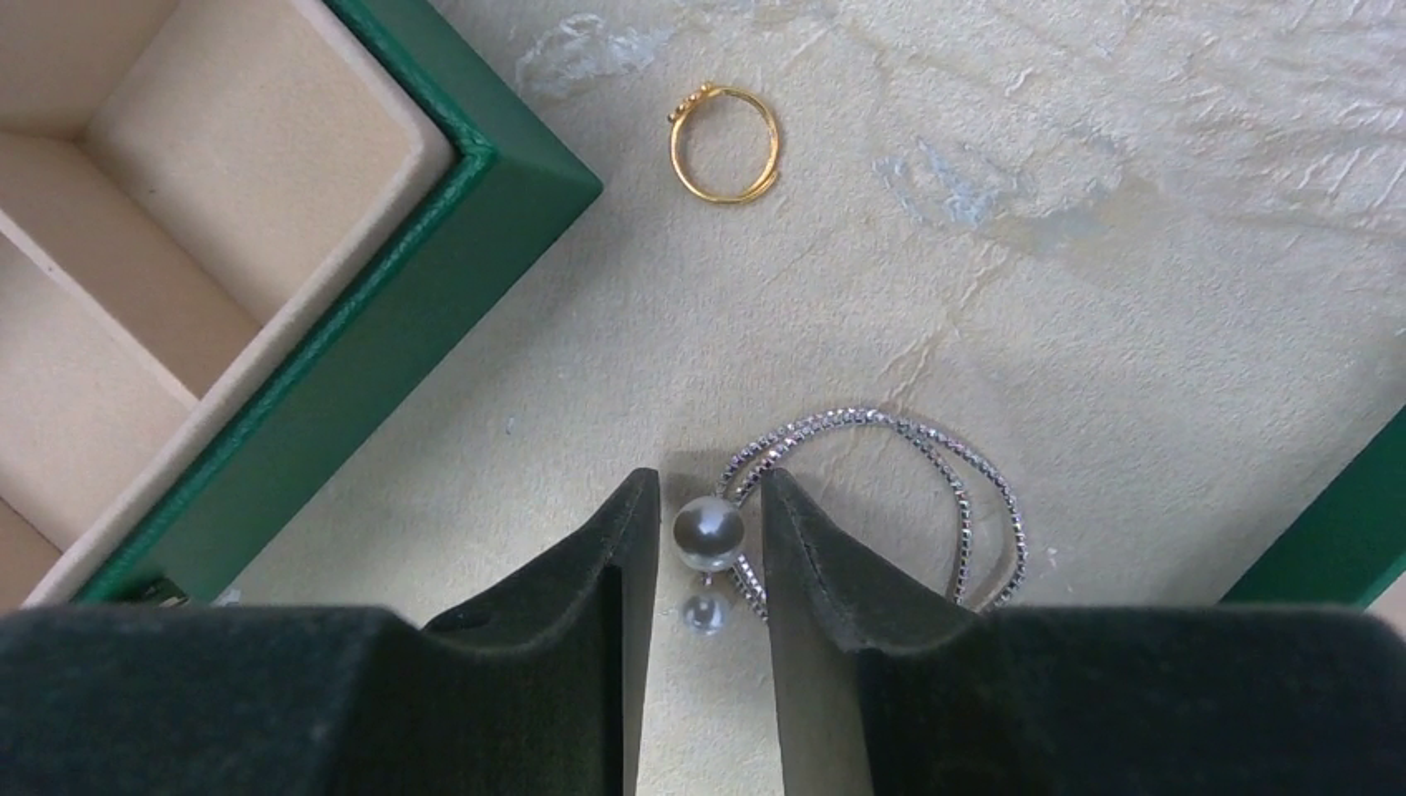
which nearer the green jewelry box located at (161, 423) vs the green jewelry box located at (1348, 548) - The green jewelry box located at (1348, 548)
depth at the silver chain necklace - 15.1cm
